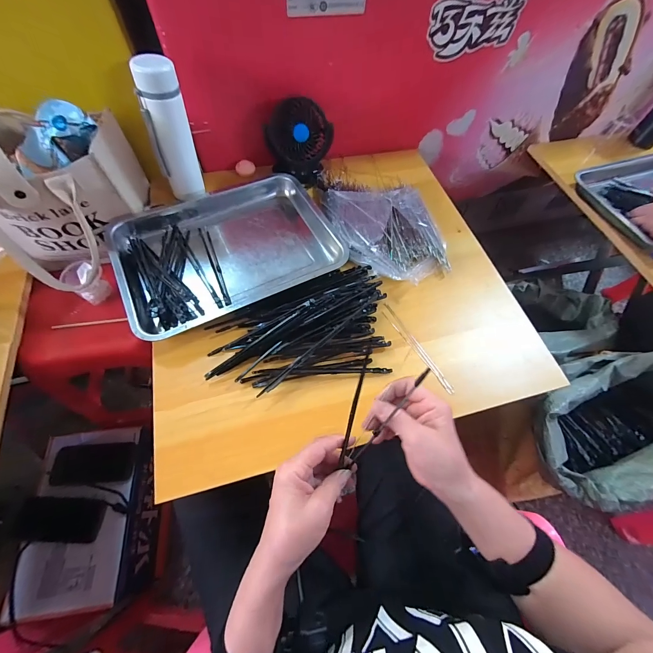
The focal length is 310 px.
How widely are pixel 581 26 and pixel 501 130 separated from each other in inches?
7.94

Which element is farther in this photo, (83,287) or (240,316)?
(83,287)

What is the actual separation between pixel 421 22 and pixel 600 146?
0.676m

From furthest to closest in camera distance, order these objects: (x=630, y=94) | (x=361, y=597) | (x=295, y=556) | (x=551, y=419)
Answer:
(x=630, y=94)
(x=551, y=419)
(x=361, y=597)
(x=295, y=556)

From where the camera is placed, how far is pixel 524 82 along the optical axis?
0.672 metres

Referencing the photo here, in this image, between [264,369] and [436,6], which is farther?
[436,6]

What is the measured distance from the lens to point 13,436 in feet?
2.383

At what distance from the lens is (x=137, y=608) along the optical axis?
66.2 cm

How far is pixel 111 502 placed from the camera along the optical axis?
630mm

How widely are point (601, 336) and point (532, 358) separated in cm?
34.0

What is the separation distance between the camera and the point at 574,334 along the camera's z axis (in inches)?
25.80

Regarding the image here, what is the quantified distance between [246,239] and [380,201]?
0.256 meters

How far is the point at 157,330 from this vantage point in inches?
18.37

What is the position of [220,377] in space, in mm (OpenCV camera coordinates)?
(-149, 72, 437)

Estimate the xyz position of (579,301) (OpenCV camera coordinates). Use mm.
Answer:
(634, -62, 771)

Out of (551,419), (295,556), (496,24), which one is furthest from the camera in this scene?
(496,24)

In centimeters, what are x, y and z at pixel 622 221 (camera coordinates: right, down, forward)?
(63.4, -22.5, 66.1)

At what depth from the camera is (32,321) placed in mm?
533

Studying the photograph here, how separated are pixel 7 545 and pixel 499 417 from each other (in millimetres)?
1113

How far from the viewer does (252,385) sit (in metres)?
0.435

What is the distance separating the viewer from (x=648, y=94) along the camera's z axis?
2.583 feet

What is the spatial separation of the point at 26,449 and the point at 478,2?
4.324 ft

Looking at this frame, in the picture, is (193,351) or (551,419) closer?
(193,351)
